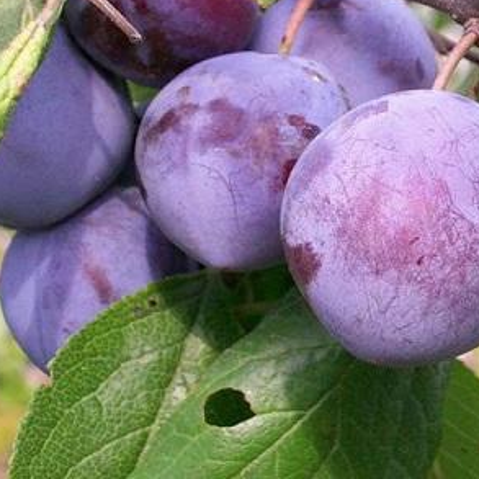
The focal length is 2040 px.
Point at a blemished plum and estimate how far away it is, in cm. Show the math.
Location: (416, 228)
Edges: (363, 358), (468, 100)
Span in pixels = √((468 - 363)² + (358 - 100)²) = 279 px
Actual span ≈ 3.9 cm
Distance = focal length · actual span / span in pixels = 2040 · 3.9 / 279 = 28.5 cm
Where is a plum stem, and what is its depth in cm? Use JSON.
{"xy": [303, 7], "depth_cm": 33.1}
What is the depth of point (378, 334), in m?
0.290
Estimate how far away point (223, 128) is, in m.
0.313
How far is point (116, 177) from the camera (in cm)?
35.0
